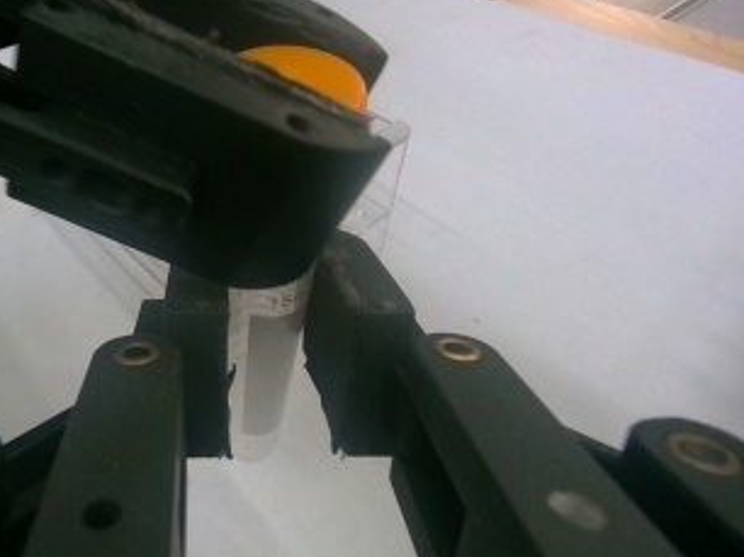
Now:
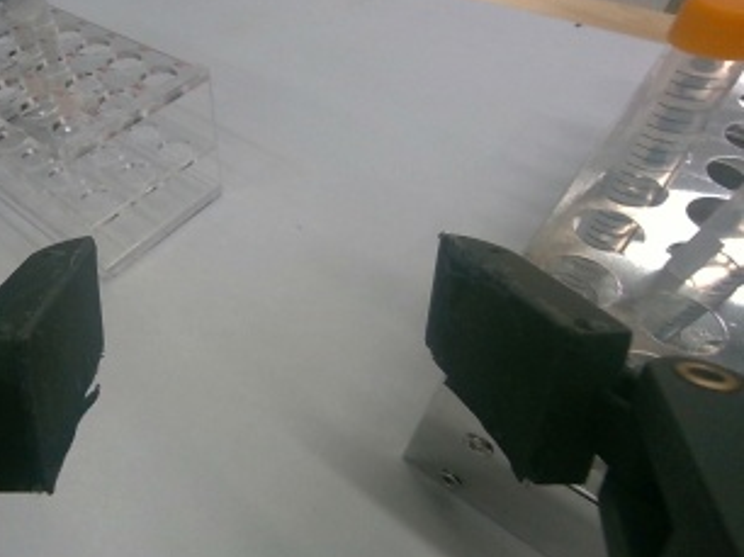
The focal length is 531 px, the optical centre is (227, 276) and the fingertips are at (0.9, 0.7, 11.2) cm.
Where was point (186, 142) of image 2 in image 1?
[358, 210]
